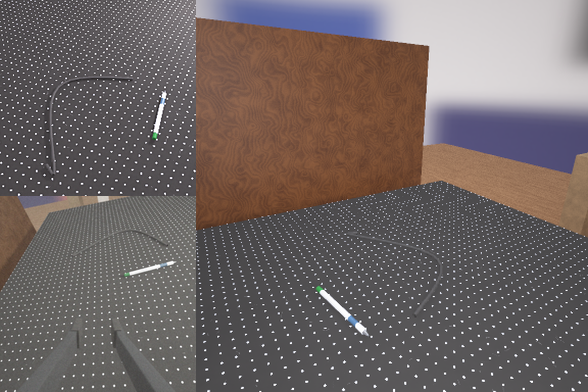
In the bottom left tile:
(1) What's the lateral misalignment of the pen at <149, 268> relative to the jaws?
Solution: right by 0.136m
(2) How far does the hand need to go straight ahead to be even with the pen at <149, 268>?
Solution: 0.235m
